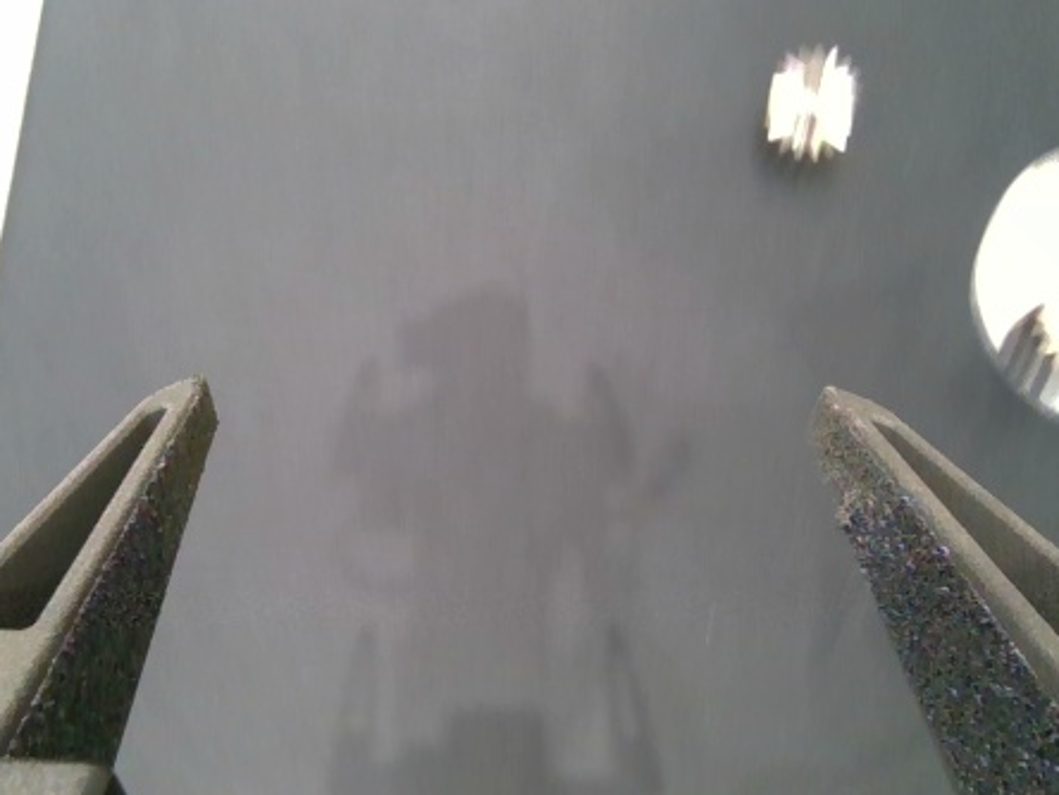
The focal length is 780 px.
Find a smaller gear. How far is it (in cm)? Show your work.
Location: (812, 99)
Endpoints: (768, 96), (853, 109)
Apparent span = √((853 − 768)² + (109 − 96)²) = 86 px
True span ≈ 4.1 cm
Distance from the camera = focal length × true span ÷ apparent span = 780 × 4.1 ÷ 86 = 37.2 cm
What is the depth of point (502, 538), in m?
0.354
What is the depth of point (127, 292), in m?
0.399
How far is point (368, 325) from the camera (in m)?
0.387
